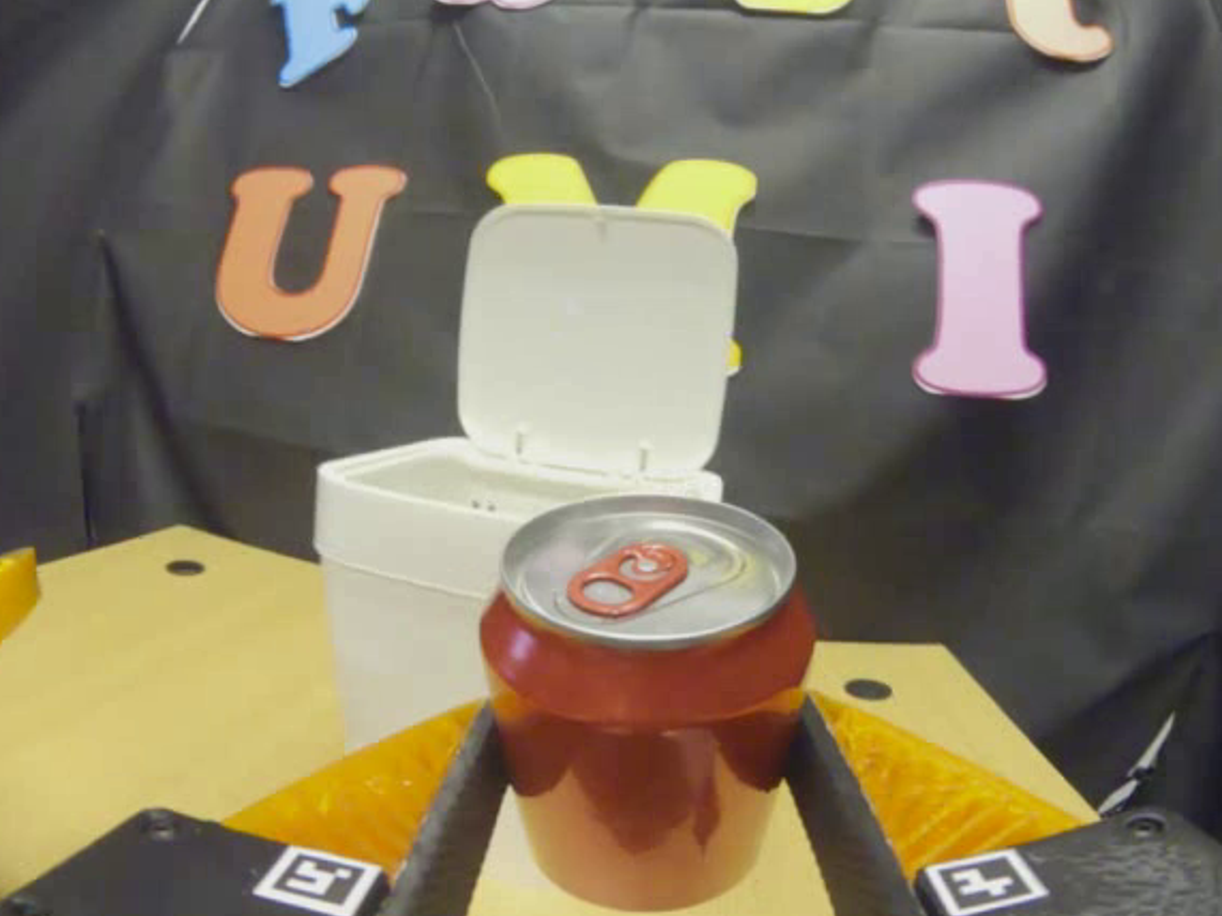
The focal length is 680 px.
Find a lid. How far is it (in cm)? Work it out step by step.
Pixel: (600, 283)
Edge pixels: (461, 324), (728, 352)
Apparent size = sqrt((728 - 461)**2 + (352 - 324)**2) = 268 px
Physical size ~ 19.6 cm
Distance = focal length * physical size / apparent size = 680 * 19.6 / 268 = 49.7 cm
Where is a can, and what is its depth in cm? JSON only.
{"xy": [647, 632], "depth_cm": 10.1}
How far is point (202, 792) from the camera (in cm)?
33.5
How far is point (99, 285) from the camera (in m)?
0.84
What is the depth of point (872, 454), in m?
0.78
